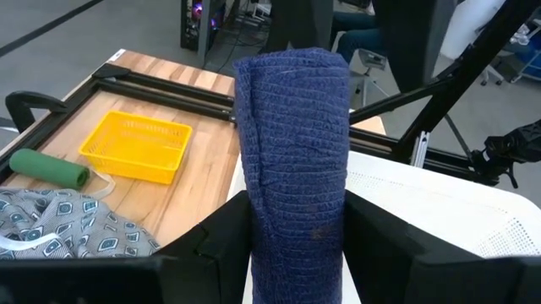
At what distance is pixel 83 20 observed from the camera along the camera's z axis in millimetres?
2567

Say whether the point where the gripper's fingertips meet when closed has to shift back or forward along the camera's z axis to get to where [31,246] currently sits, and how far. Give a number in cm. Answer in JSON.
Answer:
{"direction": "forward", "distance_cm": 16.7}

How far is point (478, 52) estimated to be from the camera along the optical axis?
1.586 feet

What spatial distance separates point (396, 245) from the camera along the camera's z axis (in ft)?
0.210

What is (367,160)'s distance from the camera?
1.077 feet

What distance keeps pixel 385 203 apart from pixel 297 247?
0.311m

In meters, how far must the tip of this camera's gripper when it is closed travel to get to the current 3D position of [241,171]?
0.156

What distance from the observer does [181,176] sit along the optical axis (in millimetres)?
503

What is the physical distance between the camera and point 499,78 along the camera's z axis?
331.0 cm

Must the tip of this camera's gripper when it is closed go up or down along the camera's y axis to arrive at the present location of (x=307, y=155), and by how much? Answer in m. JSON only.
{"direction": "up", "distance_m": 0.019}

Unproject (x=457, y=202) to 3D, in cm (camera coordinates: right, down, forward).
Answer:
(24.3, 6.2, 35.6)

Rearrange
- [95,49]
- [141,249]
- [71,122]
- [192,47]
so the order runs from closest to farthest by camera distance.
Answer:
1. [141,249]
2. [71,122]
3. [95,49]
4. [192,47]

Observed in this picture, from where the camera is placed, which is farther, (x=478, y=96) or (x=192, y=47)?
(x=478, y=96)

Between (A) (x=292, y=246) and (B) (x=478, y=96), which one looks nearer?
(A) (x=292, y=246)

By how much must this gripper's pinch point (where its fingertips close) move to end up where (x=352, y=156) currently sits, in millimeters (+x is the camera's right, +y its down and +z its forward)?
(85, -17, 215)

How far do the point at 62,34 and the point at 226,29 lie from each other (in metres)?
1.466

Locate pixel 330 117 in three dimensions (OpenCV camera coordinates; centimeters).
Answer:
(1.8, -1.1, 8.4)

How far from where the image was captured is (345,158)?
91 millimetres

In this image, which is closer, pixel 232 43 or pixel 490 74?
pixel 232 43

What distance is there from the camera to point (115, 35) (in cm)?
251.0

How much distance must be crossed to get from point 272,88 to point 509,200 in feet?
1.354

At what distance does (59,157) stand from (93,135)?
0.076 meters

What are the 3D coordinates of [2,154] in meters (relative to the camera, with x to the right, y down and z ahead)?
(-0.432, -0.001, 0.434)

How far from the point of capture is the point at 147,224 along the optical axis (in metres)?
0.422

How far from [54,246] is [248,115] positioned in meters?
0.303

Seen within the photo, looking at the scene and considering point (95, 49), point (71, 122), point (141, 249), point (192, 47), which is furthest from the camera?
point (192, 47)

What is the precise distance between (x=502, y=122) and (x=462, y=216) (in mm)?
3237
